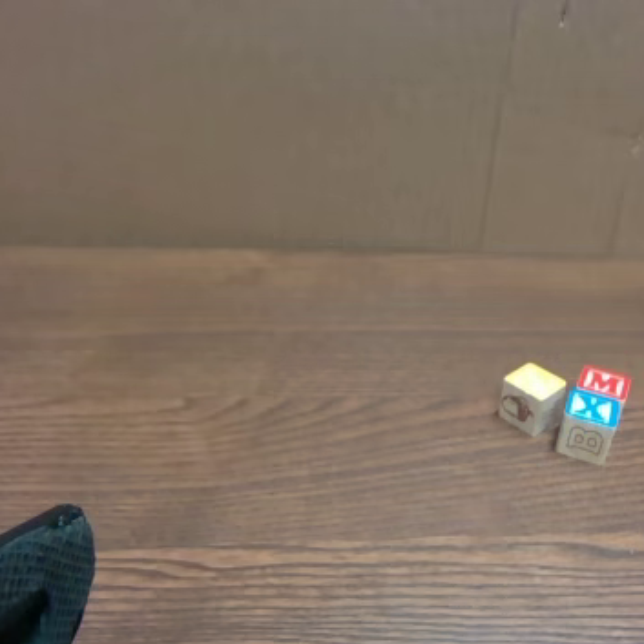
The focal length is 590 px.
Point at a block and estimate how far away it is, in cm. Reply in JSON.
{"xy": [533, 385], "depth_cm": 37.4}
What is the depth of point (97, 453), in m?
0.341
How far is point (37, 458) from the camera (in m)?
0.334
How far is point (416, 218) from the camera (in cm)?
61.6
